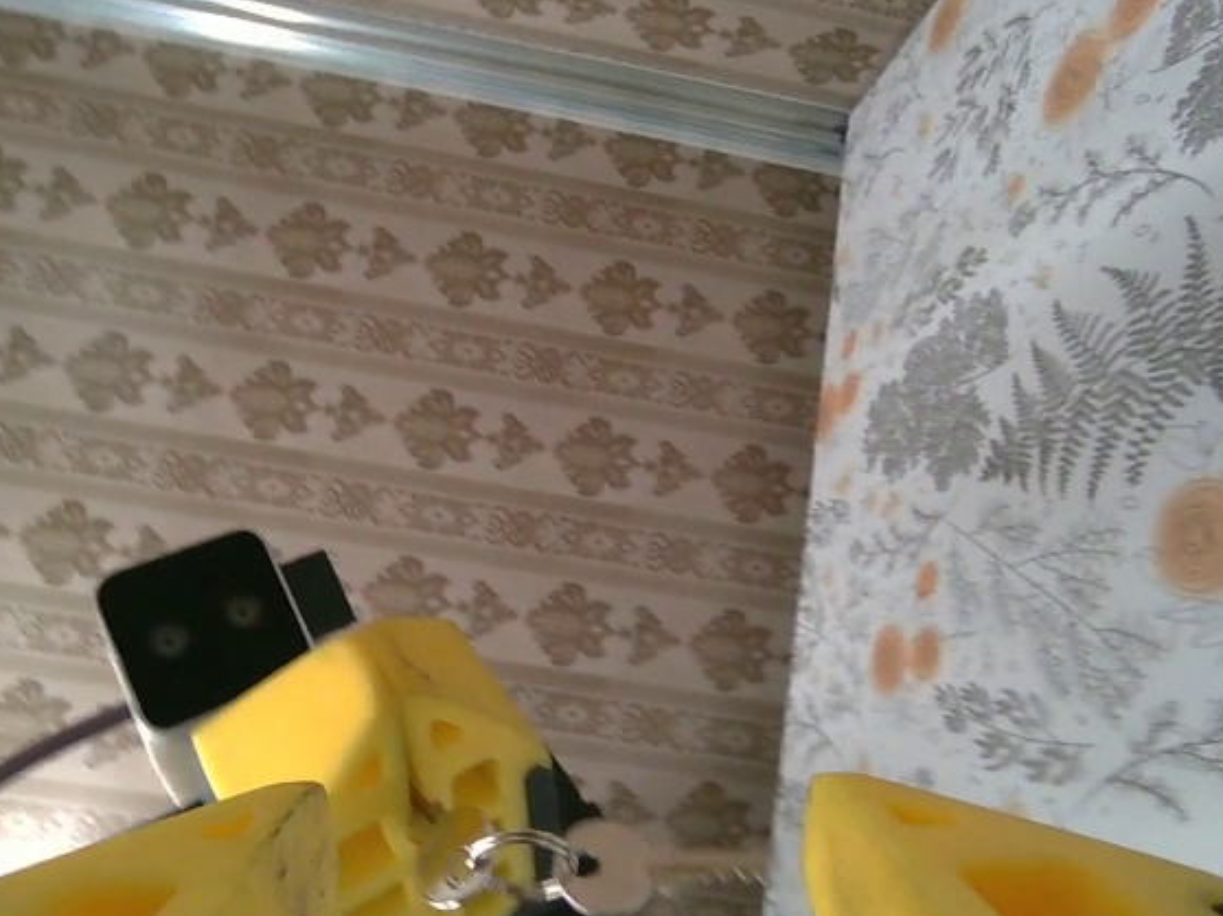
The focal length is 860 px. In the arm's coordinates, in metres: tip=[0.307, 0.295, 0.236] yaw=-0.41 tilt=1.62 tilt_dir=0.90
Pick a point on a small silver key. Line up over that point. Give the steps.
Small silver key: at (610, 868)
Spot straight below the gripper: right of the image
Offset right in the image ≈ -0.058 m
Offset up in the image ≈ 0.082 m
Image right, in the arm's axes = (cos(yaw), sin(yaw)) = (cos(-0.41), sin(-0.41)) = (0.917, -0.399)
Image up, in the arm's axes = (-sin(yaw), cos(yaw)) = (0.399, 0.917)
Move = offset right × image right + offset up × image up = -0.058 × (0.917, -0.399) + 0.082 × (0.399, 0.917) = (-0.020, 0.098) m
New position = tip + move = (0.307, 0.295) + (-0.020, 0.098) = (0.287, 0.393) m
Length of the move = √((-0.020)² + 0.098²) = 0.100 m
Lined up before moving (within 0.02 m)? 0.100 ≥ 0.02, so no
